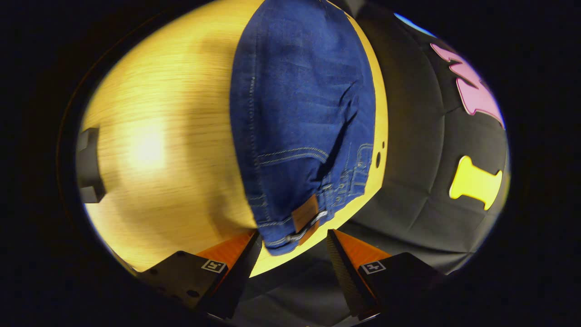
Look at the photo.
The 3D distance between the spot at (x=361, y=176) and the spot at (x=399, y=138) comes to 38 cm.
Of the two, the spot at (x=393, y=149) and the spot at (x=361, y=176), the farther is the spot at (x=393, y=149).
Comparing the spot at (x=232, y=151) and the spot at (x=361, y=219), the more distant object is the spot at (x=361, y=219).
The distance between the lens and the spot at (x=238, y=212) is 13 cm.
